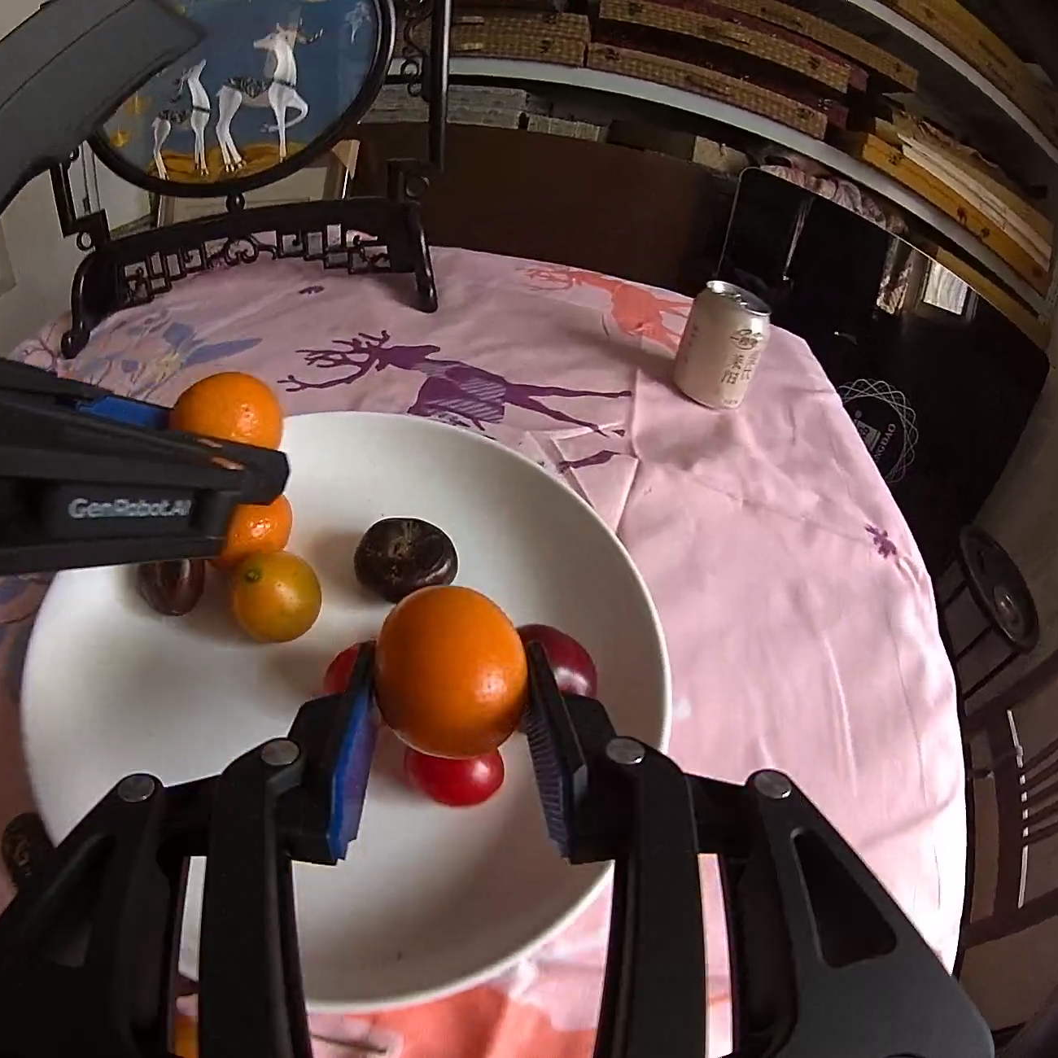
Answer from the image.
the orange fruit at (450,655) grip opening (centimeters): 3
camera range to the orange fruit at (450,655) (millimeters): 100
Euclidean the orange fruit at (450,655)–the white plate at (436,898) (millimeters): 98
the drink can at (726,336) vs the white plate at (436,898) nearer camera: white plate
